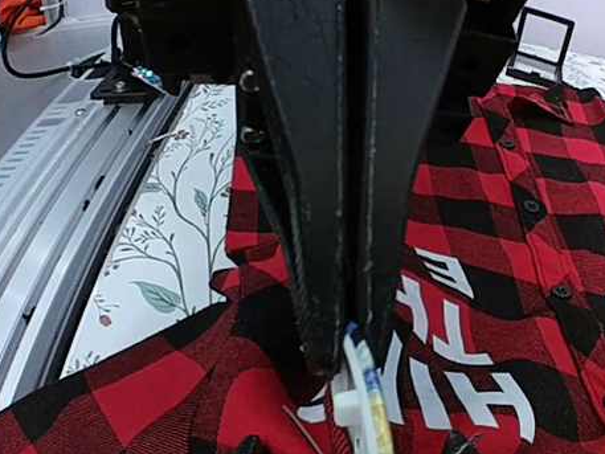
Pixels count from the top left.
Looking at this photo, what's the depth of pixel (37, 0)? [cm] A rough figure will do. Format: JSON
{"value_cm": 60}

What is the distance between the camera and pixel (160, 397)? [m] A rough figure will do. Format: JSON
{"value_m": 0.14}

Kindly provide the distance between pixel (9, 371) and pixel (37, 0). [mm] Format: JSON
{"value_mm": 673}

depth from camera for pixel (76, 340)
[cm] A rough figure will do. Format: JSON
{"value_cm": 21}

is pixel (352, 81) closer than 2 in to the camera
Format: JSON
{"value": false}

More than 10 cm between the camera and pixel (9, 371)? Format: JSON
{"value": true}

